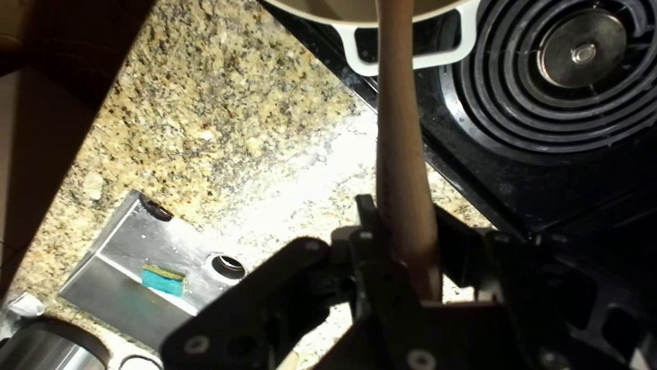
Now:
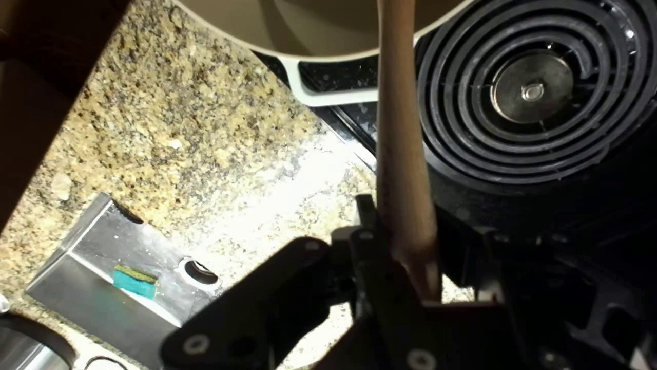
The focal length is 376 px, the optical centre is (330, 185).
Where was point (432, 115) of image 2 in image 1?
[476, 86]
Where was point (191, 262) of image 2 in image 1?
[217, 258]
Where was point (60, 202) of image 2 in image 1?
[93, 202]
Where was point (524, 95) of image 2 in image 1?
[575, 58]
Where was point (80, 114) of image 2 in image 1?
[111, 110]
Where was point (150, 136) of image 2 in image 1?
[181, 129]
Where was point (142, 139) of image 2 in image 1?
[174, 132]
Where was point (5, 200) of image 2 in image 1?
[30, 207]
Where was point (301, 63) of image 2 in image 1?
[357, 31]
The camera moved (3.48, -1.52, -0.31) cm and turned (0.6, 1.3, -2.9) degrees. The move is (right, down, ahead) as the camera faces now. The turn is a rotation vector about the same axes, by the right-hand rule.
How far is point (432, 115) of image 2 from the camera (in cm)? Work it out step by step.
Match in image 1: (476, 86)
Lens distortion: small
Corrected for the turn = (476, 86) rotated by (-0.6, -1.3, 2.9) degrees = (471, 98)
Parallax in x = 471 - 432 = 39 px
Pixels from centre = 471 - 330 = 141 px
Depth = (focal length * move right - pixels from centre * move ahead) / parallax = (376 * 3.48 - 141 * (-0.31)) / 39 = (1308.48 - (-43.71)) / 39 = 1352.19 / 39 = 34.7 cm
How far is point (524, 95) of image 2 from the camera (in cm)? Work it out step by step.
Match in image 1: (575, 58)
Lens distortion: small
Corrected for the turn = (575, 58) rotated by (-0.6, -1.3, 2.9) degrees = (568, 76)
Parallax in x = 568 - 524 = 44 px
Pixels from centre = 568 - 330 = 238 px
Depth = (focal length * move right - pixels from centre * move ahead) / parallax = (376 * 3.48 - 238 * (-0.31)) / 44 = (1308.48 - (-73.78)) / 44 = 1382.26 / 44 = 31.4 cm
